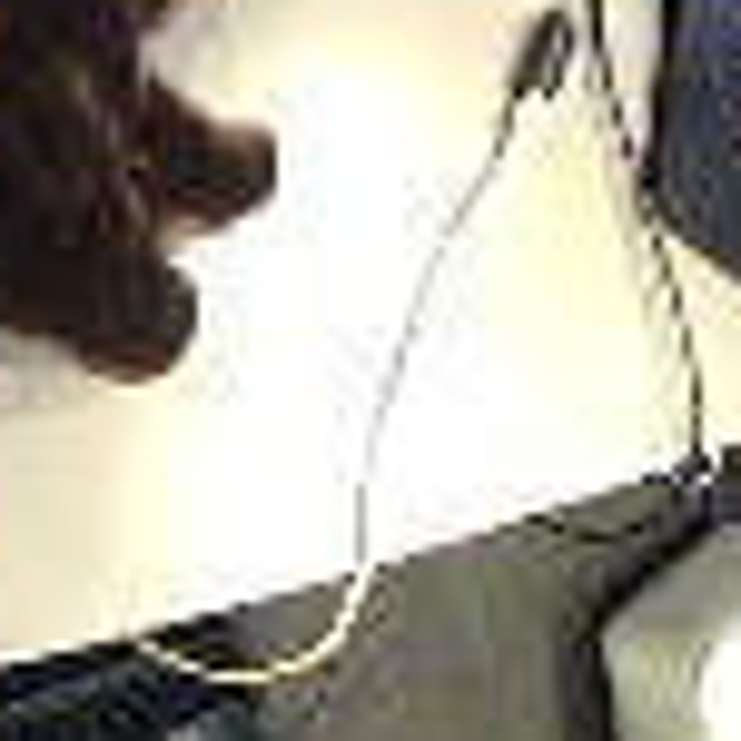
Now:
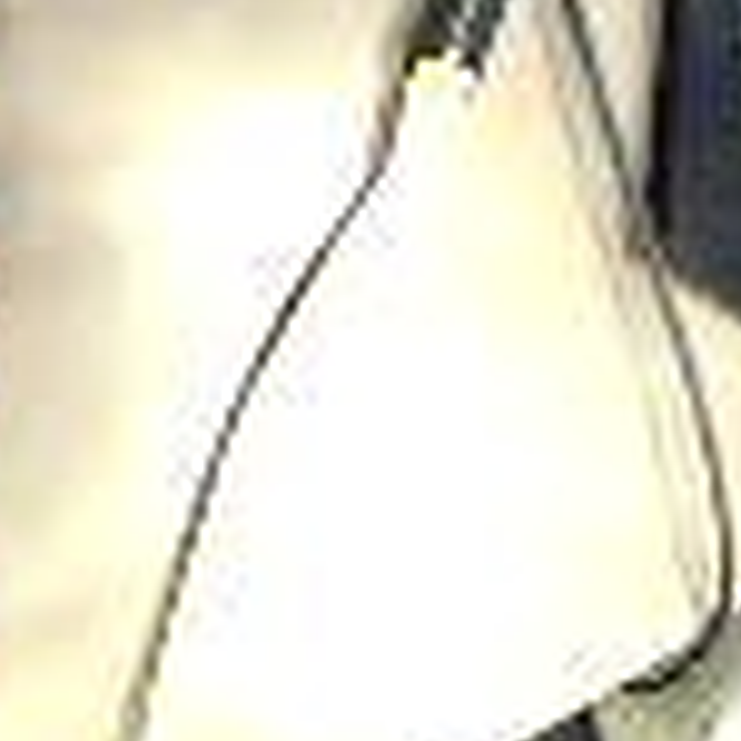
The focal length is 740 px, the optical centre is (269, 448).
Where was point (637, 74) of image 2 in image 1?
[643, 102]
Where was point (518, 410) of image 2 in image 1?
[570, 292]
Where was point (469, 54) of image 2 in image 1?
[548, 94]
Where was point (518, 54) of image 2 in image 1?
[573, 90]
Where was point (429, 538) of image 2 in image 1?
[523, 357]
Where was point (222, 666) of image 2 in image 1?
[419, 409]
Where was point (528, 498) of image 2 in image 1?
[576, 345]
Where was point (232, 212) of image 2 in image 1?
[430, 167]
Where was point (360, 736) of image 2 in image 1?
[485, 469]
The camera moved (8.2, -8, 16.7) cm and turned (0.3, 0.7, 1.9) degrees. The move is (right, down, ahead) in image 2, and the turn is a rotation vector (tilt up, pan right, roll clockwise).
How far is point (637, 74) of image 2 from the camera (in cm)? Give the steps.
Match in image 1: (643, 102)
Lens distortion: too large to triangulate
Depth by eye ≈ 25.5 cm
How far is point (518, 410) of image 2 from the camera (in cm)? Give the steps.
Match in image 1: (570, 292)
Lens distortion: too large to triangulate
Depth by eye ≈ 23.8 cm
